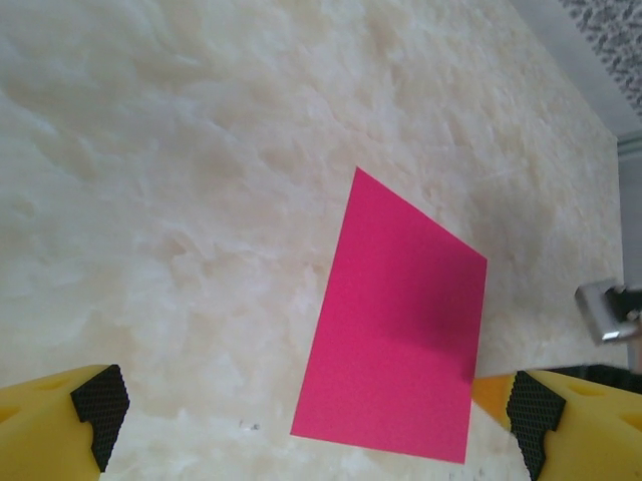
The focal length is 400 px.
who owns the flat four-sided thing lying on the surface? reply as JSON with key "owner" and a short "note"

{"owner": null, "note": "can't tell from a photo"}

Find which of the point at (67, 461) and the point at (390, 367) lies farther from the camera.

the point at (390, 367)

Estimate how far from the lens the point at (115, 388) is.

3.6 in

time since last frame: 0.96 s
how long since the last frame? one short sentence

It's been 0.96 s since the last frame.

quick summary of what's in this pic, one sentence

A flat pink sheet lies on a cream marbled surface between two yellow gripper fingers with black pads, with part of a metallic object at the right edge.

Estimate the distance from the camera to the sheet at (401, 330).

12.0 in

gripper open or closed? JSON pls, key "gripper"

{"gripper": "open"}

